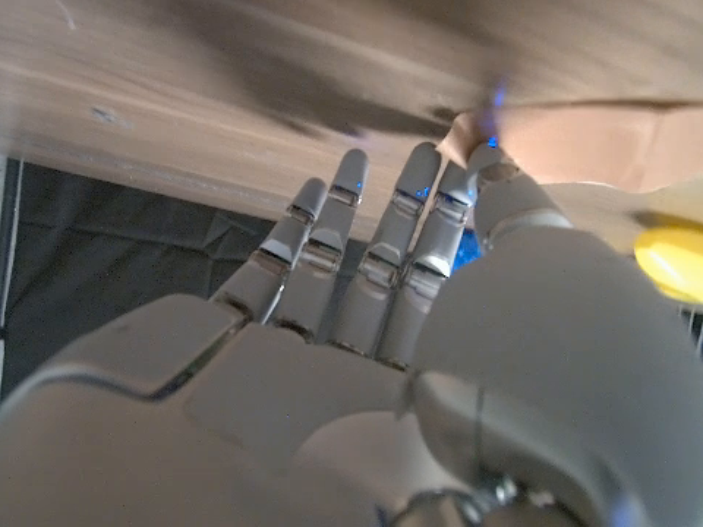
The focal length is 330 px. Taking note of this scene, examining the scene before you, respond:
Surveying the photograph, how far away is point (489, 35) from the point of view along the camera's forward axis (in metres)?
0.087

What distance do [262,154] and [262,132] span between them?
47 mm

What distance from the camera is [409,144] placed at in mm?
165

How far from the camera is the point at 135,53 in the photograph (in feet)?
0.466

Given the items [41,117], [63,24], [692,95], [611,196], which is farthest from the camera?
[41,117]

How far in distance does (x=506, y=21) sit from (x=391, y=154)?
104mm

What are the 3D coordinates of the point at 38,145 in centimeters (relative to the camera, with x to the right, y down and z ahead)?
(-38.6, -13.4, 42.6)

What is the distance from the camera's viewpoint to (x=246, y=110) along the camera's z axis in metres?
0.173

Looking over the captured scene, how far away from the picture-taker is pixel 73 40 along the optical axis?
14.3 cm

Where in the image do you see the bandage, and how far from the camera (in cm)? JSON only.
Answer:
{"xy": [608, 139], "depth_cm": 11.6}

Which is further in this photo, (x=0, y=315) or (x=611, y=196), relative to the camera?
(x=0, y=315)

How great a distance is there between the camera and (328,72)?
4.76 inches

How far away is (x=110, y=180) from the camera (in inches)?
25.36

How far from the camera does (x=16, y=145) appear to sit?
0.469 meters

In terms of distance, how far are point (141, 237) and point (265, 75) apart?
72.5 cm

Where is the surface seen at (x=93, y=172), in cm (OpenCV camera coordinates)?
(-43.3, -14.1, 57.3)

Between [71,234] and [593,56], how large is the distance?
2.946 ft

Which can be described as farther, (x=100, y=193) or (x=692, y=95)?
(x=100, y=193)
